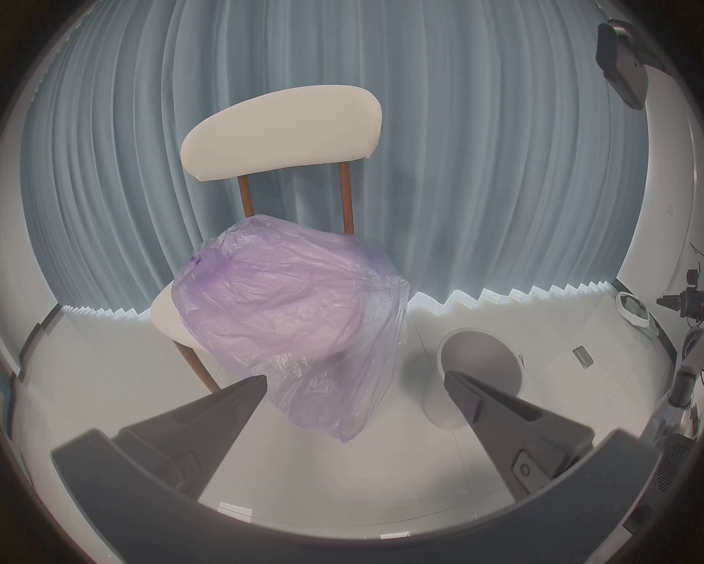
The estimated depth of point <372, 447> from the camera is 408 millimeters.
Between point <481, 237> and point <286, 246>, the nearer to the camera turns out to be point <286, 246>.
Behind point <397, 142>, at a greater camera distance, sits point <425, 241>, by 228 millimeters.
